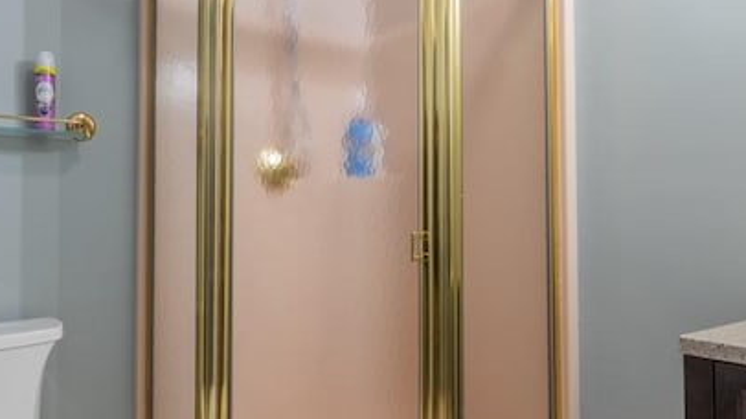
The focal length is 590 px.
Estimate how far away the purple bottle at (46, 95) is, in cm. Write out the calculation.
Endpoints: (44, 50), (44, 129)
Real span ≈ 23.3 cm
Span in the image = 129 − 50 = 79 px
Depth = focal length × real span / span in the image = 590 × 23.3 / 79 = 174.0 cm
